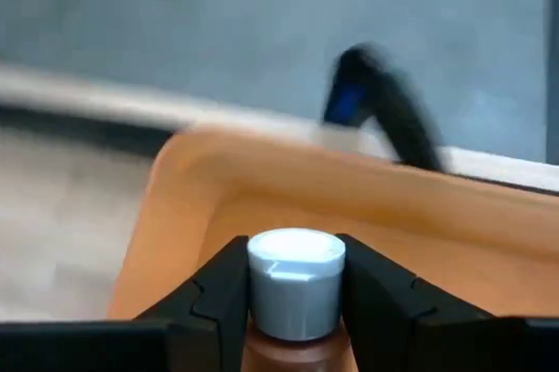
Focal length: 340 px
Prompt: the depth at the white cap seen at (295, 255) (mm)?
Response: 87 mm

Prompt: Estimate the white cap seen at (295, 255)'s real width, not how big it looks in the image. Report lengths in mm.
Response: 22 mm

